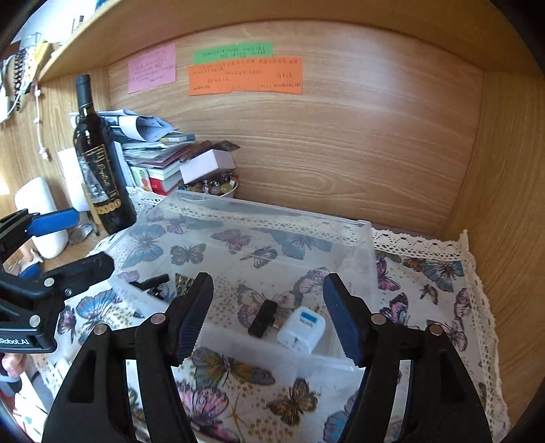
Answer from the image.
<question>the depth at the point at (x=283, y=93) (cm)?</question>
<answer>Roughly 28.2 cm</answer>
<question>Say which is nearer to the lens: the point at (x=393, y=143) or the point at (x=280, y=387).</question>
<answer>The point at (x=280, y=387)</answer>
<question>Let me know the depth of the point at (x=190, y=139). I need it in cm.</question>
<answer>Roughly 35.8 cm</answer>
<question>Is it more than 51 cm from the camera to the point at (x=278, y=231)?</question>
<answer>No</answer>
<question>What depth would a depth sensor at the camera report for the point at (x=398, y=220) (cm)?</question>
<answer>Roughly 34.2 cm</answer>
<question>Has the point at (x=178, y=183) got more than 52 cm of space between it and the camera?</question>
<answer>No</answer>
